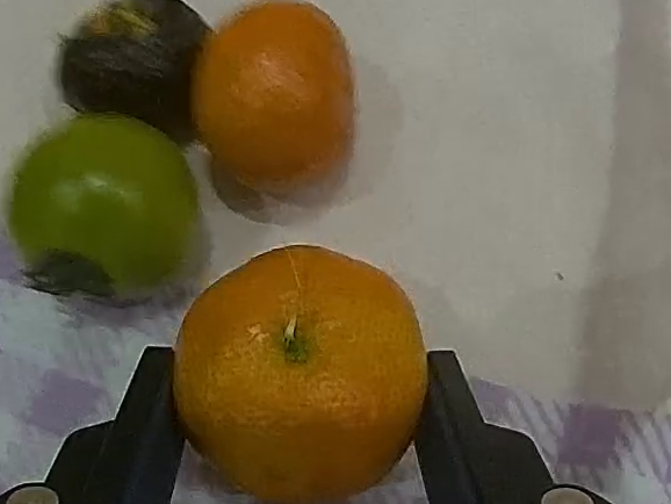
Mirror this picture across its horizontal midline: is the green fruit near (102,195) now right or left of centre?
[1] right
[2] left
Answer:
2
If the frame stays fixed, which way must the picture move to put the green fruit near (102,195) in the centre, right or left?
[1] right
[2] left
Answer:
1
